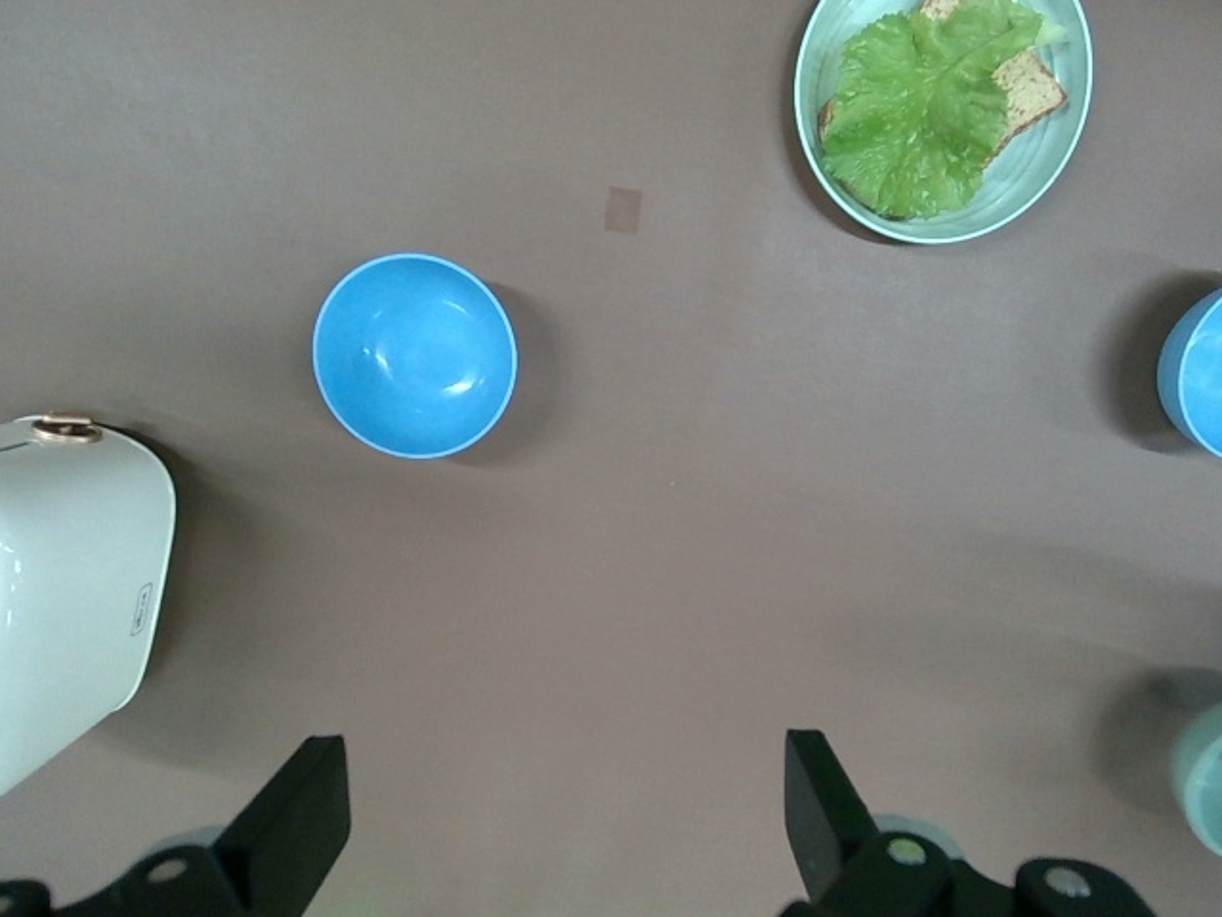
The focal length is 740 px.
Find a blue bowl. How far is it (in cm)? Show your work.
Position in the image: (413, 339)
Edges: (415, 255), (415, 457)
Apparent size = 457 - 255 = 202 px
True size: about 13.6 cm
Distance = focal length * true size / apparent size = 740 * 13.6 / 202 = 49.8 cm
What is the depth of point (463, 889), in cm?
64.0
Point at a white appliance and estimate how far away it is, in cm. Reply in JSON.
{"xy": [86, 495], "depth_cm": 46.9}
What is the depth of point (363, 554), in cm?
57.6
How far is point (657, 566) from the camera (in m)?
0.579
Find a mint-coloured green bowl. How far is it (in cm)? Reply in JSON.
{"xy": [1037, 153], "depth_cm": 50.6}
